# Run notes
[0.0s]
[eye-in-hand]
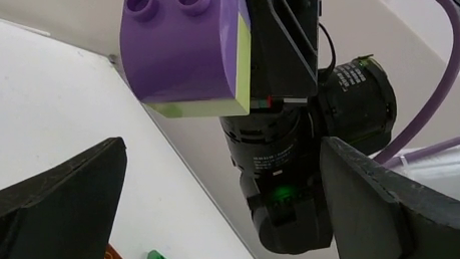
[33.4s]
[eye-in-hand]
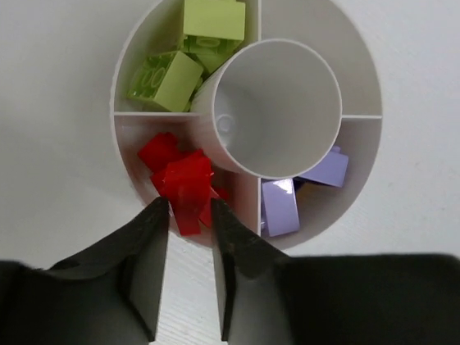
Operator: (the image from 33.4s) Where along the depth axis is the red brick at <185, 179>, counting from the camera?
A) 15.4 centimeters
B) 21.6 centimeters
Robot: A
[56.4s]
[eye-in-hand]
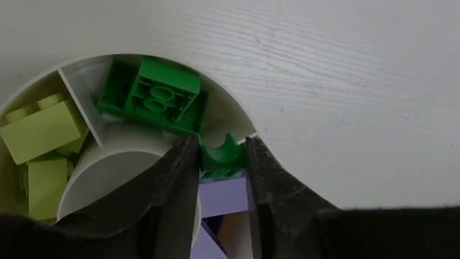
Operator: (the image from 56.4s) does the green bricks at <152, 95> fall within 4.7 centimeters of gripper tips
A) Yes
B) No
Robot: B
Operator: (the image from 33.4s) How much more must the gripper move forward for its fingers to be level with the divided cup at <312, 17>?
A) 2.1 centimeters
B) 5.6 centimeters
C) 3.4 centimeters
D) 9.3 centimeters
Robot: D
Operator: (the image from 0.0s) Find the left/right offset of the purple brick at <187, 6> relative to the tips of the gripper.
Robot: 0.7 centimeters left
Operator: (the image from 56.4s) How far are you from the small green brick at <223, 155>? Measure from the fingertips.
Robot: 1.0 centimeters
